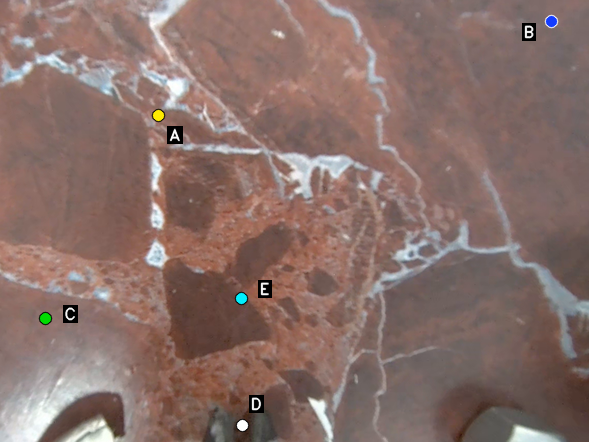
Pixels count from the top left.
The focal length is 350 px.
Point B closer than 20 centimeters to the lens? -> Yes
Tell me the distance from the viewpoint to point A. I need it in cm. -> 8.6 centimeters
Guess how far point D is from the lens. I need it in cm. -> 9.8 centimeters
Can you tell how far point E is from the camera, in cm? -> 9.5 centimeters
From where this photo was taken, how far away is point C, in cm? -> 8.3 centimeters
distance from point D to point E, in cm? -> 3.4 centimeters
